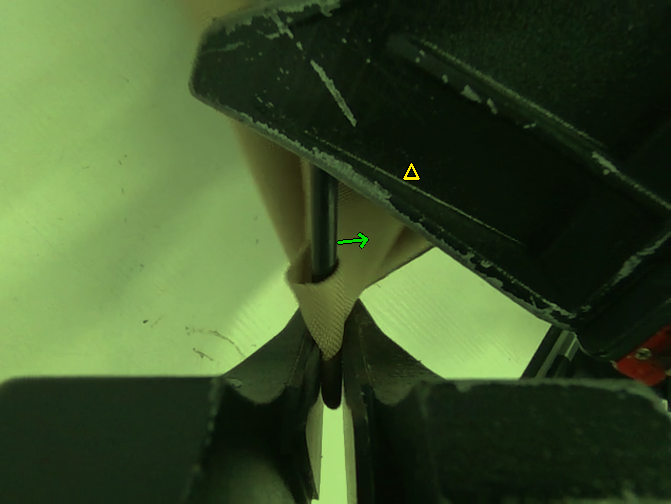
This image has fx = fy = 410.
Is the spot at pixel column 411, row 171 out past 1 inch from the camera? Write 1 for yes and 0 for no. 1
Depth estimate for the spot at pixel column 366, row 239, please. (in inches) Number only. 4.9
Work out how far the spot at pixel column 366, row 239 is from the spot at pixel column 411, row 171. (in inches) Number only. 1.9
